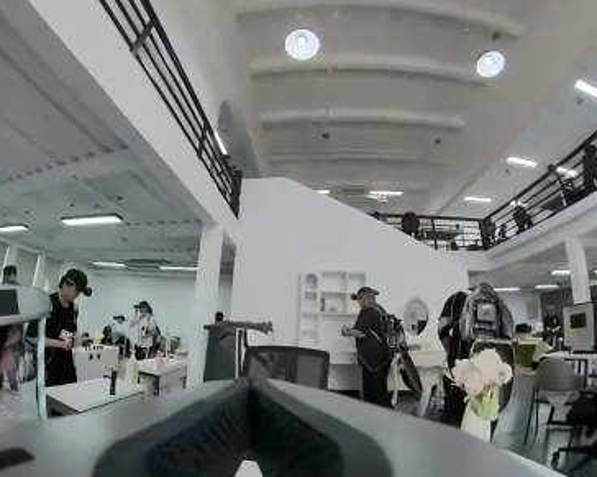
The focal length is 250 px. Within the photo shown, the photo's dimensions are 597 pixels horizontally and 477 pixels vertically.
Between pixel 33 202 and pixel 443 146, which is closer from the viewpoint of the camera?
pixel 33 202

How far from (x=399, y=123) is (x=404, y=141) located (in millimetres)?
846

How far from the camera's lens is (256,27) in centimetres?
443.2

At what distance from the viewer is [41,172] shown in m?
2.09

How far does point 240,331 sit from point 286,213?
2534mm

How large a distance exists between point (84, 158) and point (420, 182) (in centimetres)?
1069.9

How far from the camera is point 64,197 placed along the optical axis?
110.56 inches

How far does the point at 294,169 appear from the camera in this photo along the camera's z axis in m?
9.14

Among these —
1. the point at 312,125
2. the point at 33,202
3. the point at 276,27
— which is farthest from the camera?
the point at 312,125

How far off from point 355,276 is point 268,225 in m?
1.77

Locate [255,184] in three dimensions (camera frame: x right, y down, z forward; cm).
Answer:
(-84.6, -109.1, 485.6)

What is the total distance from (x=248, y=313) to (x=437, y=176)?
29.606 ft

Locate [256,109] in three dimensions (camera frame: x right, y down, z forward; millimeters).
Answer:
(-1032, -3535, 6306)

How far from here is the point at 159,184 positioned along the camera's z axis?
284.7 centimetres

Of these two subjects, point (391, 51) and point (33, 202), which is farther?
point (391, 51)

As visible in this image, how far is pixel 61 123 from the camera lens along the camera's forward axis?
5.248 feet

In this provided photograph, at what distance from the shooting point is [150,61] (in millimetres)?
1932

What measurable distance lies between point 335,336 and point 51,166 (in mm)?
4678

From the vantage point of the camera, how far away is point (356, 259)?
14.001 feet

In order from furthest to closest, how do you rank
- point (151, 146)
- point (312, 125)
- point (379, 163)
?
point (379, 163)
point (312, 125)
point (151, 146)

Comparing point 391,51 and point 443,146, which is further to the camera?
point 443,146

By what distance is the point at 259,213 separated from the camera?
460.6cm

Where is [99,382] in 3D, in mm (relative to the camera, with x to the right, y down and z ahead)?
(-1621, 1211, 1442)
